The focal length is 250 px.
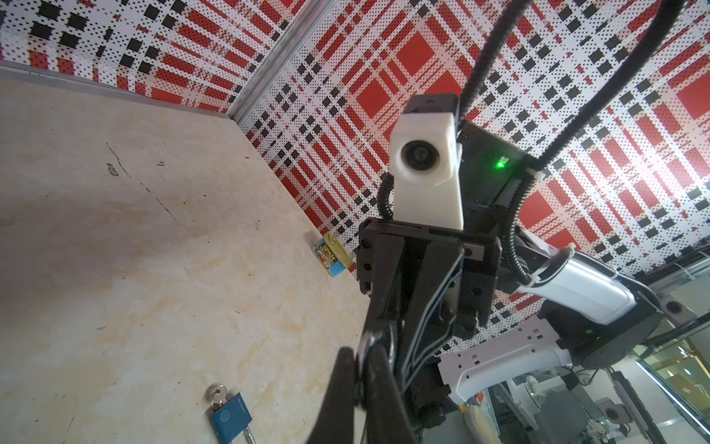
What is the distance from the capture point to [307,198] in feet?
2.56

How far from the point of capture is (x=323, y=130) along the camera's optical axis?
0.72 meters

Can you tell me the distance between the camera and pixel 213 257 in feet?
1.33

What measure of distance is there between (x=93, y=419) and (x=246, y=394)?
14.5 cm

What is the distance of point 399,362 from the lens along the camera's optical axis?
0.382 ft

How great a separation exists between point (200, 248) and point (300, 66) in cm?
54.1

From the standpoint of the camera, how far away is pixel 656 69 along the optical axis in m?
0.52

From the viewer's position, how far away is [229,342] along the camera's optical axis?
350mm

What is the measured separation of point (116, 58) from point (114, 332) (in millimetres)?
471

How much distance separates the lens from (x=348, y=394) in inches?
2.74

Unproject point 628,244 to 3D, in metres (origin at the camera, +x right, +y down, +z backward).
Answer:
(0.652, 0.057, -0.606)

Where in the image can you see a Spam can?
[332, 255]

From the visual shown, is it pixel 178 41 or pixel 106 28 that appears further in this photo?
pixel 178 41

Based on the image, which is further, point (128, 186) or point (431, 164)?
point (128, 186)

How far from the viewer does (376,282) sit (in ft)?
0.48

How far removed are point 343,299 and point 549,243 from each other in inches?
21.54

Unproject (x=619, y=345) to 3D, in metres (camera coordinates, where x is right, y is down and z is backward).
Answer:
(0.348, 0.157, -0.335)
